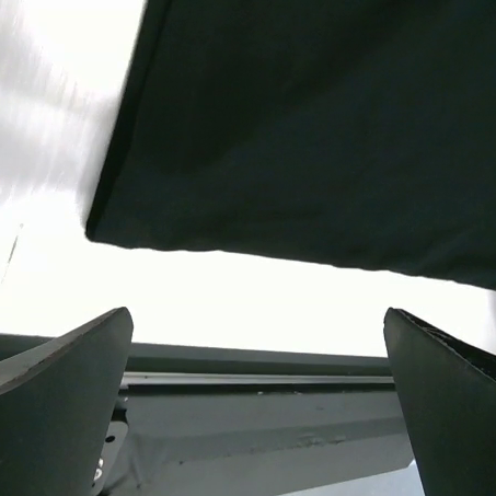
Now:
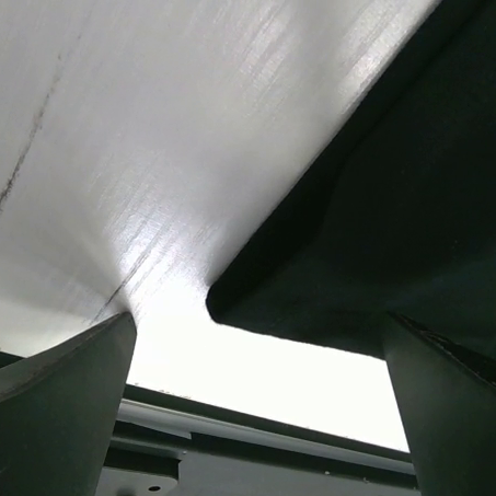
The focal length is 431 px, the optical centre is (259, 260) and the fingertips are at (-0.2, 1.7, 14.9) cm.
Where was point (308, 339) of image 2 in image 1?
[173, 247]
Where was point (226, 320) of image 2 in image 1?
[97, 237]
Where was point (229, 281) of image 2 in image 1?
[95, 207]
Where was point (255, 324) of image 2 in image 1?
[121, 238]
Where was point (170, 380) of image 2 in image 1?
[78, 312]
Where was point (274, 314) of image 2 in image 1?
[131, 227]
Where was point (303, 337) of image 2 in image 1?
[169, 245]
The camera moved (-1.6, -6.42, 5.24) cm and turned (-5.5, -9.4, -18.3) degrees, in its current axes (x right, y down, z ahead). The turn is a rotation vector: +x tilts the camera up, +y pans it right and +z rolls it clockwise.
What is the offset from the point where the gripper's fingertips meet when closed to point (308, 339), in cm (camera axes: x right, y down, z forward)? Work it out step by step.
Match in image 1: (173, 247)
Lens distortion: small
Corrected for the turn = (173, 247) rotated by (5.5, 9.4, 18.3) degrees = (258, 191)
Parallax in y = 191 - 339 = -148 px
Pixels from centre = 191 - 260 = -69 px
Depth = (focal length * move down - pixels from centre * move ahead) / parallax = (431 * (-6.42) - (-69) * 5.24) / (-148) = (-2767.02 - (-361.56)) / (-148) = -2405.46 / (-148) = 16.3 cm
Right of the camera = (x - centre x) * depth / focal length = (308 - 259) * 16.3 / 431 = 1.9 cm
Down from the camera = (y - centre y) * depth / focal length = (339 - 260) * 16.3 / 431 = 3.0 cm
Offset = (right, down, depth) - fingertips = (1.9, 3.0, 16.3) - (-0.2, 1.7, 14.9) = (2.1, 1.3, 1.4) cm
Between the fingers? no
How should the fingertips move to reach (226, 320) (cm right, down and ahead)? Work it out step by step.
Match in image 1: (97, 237)
Lens distortion: small
Corrected for the turn = (97, 237) rotated by (5.5, 9.4, 18.3) degrees = (192, 160)
Parallax in y = 160 - 320 = -160 px
Pixels from centre = 160 - 260 = -100 px
Depth = (focal length * move down - pixels from centre * move ahead) / parallax = (431 * (-6.42) - (-100) * 5.24) / (-160) = (-2767.02 - (-524)) / (-160) = -2243.02 / (-160) = 14.0 cm
Right of the camera = (x - centre x) * depth / focal length = (226 - 259) * 14.0 / 431 = -1.1 cm
Down from the camera = (y - centre y) * depth / focal length = (320 - 260) * 14.0 / 431 = 1.9 cm
Offset = (right, down, depth) - fingertips = (-1.1, 1.9, 14.0) - (-0.2, 1.7, 14.9) = (-0.9, 0.2, -0.9) cm
Between the fingers? yes
